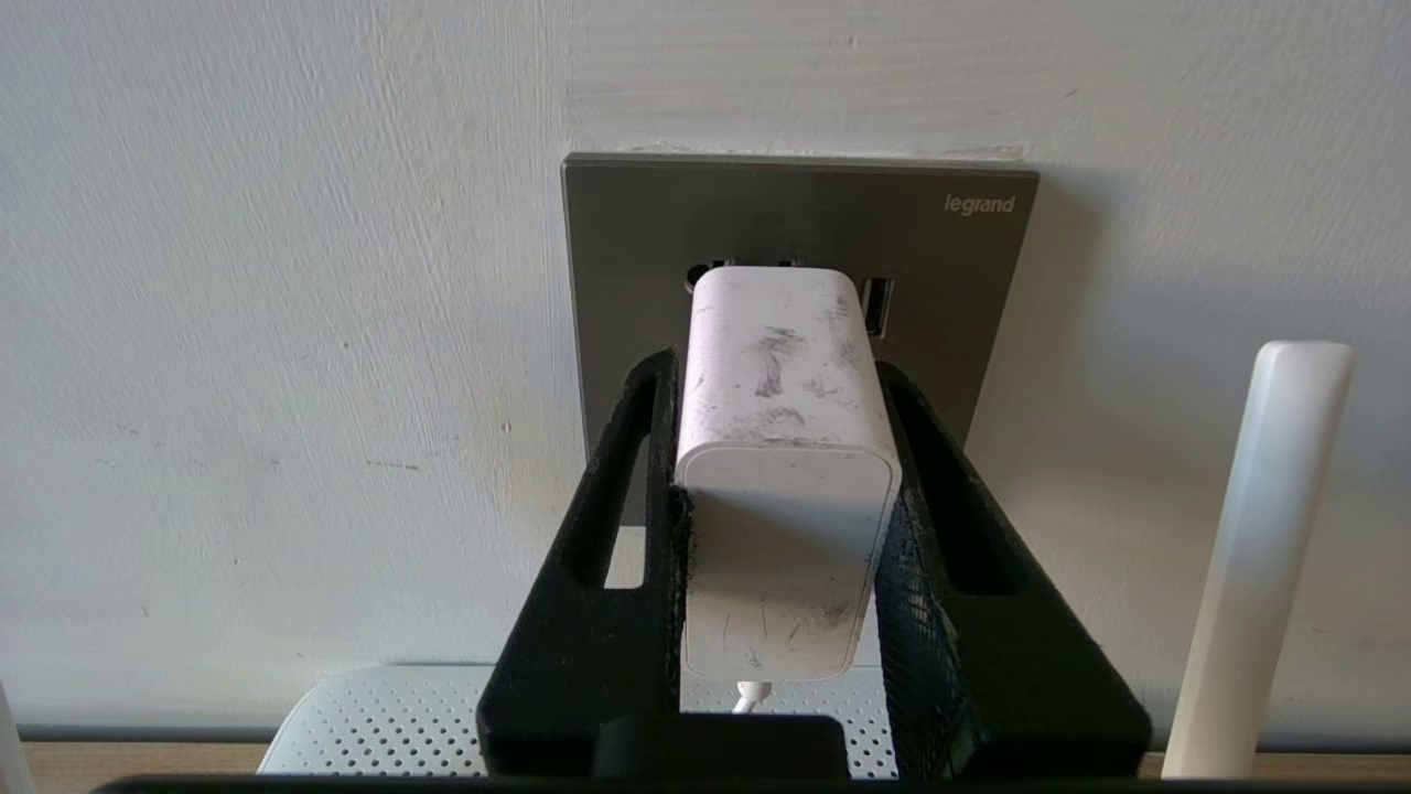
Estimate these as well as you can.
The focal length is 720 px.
**With the gripper opened to 0.04 m, will the adapter at (784, 464) fit between the fingers?
(A) No (B) Yes**
(B) Yes

**Checking: how far is the adapter at (784, 464) from my camera right now?
(A) 0.025 m (B) 0.094 m (C) 0.048 m**
(B) 0.094 m

**Find which of the dark grey Legrand wall socket at (936, 253) and the white router at (376, 718) lies farther from the camera.
(A) the dark grey Legrand wall socket (B) the white router**
(B) the white router

**Give me a length estimate for the adapter at (784, 464).
(A) 0.035 m (B) 0.070 m (C) 0.098 m (D) 0.050 m**
(B) 0.070 m

